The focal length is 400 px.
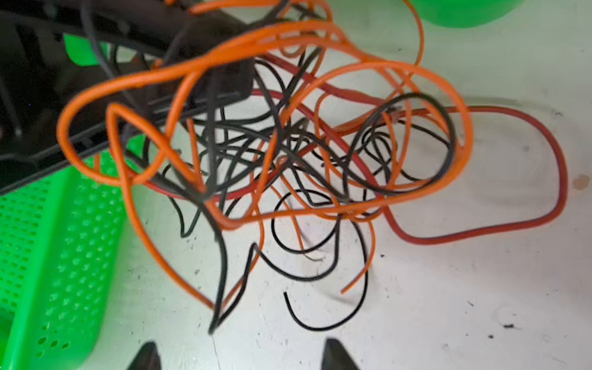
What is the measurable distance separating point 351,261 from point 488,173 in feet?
0.282

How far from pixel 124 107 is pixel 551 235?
21.3 centimetres

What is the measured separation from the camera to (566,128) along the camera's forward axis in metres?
0.227

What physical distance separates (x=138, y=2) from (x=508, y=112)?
8.37 inches

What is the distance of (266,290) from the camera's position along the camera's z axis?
0.253 metres

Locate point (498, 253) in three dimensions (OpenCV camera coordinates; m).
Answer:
(0.099, 0.031, 0.227)

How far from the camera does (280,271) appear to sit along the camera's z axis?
0.827ft

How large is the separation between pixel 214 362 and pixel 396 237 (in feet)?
0.431

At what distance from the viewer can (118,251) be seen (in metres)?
0.284

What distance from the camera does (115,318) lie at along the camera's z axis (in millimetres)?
276

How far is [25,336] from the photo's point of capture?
0.585 feet

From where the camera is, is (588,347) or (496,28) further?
(496,28)

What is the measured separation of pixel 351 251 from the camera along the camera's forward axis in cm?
24.5

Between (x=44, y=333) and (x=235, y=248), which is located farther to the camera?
(x=235, y=248)

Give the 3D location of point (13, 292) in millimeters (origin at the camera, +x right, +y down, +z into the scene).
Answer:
(-226, 81, 297)

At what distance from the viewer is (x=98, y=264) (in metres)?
0.251

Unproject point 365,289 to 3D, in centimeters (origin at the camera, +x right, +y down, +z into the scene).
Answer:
(3.6, 5.3, 23.9)

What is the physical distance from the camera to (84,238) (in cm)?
22.8

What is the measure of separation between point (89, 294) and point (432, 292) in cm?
20.4

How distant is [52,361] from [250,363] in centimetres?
11.5
